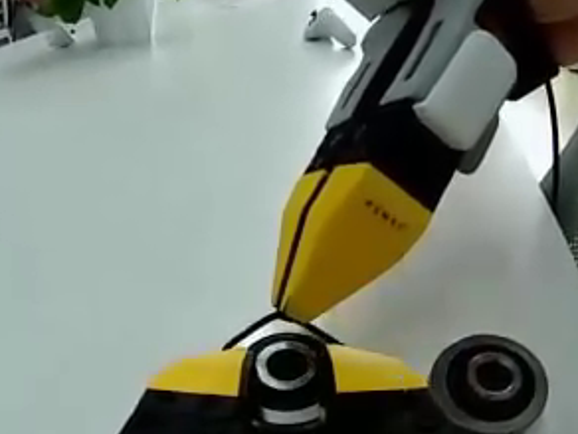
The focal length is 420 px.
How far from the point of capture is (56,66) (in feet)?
1.966

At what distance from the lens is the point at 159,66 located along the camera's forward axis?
0.538 meters

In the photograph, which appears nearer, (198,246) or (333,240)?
(333,240)

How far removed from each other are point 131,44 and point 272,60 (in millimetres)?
330

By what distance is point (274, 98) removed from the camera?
1.310 feet

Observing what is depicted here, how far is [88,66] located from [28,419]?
59.2 centimetres

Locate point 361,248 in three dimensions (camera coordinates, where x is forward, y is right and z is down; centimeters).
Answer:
(11.4, 2.0, 0.9)

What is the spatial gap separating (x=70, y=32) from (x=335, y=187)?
904 mm

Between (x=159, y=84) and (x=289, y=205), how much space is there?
381 millimetres

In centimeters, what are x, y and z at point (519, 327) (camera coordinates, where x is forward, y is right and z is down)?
(15.4, 9.6, 5.0)

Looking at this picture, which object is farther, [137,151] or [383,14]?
[137,151]

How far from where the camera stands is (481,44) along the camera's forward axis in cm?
9.9

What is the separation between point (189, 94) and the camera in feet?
1.376

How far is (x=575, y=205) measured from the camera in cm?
22.3

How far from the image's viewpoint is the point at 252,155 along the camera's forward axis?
29.3 cm

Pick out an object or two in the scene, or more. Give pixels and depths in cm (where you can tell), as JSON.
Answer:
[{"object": "small metal wheel", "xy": [291, 385], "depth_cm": 12.4}, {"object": "rubber ring", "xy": [262, 324]}]

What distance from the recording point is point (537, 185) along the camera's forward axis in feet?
0.812

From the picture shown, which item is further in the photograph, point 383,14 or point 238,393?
point 383,14
